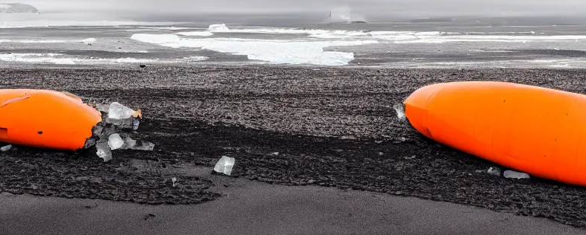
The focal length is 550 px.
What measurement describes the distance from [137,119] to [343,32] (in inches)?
1732

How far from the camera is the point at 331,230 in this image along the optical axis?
146 inches

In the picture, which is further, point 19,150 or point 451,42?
point 451,42

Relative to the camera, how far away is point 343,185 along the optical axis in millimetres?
4563

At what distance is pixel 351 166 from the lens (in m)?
5.06

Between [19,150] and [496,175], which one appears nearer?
[496,175]

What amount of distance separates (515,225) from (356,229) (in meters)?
1.10

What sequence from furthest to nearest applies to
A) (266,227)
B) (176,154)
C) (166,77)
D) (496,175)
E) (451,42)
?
(451,42) → (166,77) → (176,154) → (496,175) → (266,227)

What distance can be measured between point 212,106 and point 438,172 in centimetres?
418

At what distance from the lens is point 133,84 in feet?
36.1

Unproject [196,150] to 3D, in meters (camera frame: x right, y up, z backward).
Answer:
(-0.97, -0.33, -5.67)

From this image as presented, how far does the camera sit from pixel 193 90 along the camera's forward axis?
9884mm

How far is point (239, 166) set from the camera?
508cm

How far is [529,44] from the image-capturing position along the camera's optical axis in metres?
28.0

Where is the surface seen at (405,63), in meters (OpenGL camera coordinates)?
(3.33, 1.58, -16.12)

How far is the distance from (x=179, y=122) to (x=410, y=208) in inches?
149

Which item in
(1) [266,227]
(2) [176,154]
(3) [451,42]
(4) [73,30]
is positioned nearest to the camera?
(1) [266,227]

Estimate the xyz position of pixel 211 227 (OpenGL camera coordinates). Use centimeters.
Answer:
(-56, -75, -381)

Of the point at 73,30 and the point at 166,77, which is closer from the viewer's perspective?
the point at 166,77

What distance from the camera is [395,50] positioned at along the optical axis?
22.1 meters

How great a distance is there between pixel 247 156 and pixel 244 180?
69cm

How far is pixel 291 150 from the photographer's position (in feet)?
18.4

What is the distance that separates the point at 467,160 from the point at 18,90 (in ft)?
14.6
